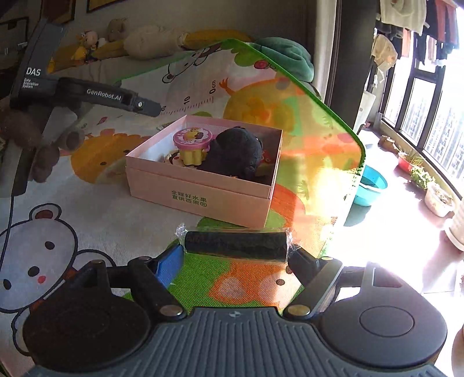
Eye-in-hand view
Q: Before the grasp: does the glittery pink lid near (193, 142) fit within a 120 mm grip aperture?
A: yes
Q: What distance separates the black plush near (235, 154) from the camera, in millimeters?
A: Close to 268 mm.
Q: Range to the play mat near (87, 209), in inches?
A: Depth: 10.6 in.
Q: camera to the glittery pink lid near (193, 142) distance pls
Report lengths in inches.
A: I'd say 11.2 in.
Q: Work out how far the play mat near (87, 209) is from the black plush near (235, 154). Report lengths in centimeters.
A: About 23.2 cm apart.
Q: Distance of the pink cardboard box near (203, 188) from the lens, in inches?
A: 10.0 in.
